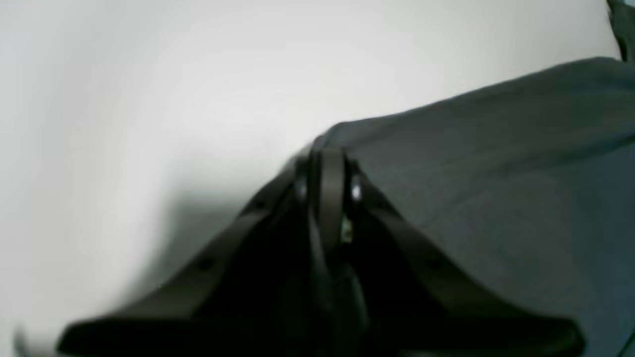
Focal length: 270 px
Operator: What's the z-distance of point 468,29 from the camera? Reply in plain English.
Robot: 211 millimetres from the camera.
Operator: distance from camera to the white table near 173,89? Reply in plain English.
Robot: That's 157 millimetres.
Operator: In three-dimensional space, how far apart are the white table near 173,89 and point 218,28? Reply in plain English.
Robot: That's roughly 47 millimetres.
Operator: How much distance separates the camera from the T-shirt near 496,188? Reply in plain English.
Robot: Depth: 166 millimetres.
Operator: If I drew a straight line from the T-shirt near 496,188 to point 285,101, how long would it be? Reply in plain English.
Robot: approx 143 millimetres
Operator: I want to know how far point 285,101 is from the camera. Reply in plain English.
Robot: 174 millimetres or so.
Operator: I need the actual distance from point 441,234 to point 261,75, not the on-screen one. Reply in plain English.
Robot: 146 millimetres or so.
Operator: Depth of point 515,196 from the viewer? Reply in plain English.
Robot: About 167 millimetres from the camera.
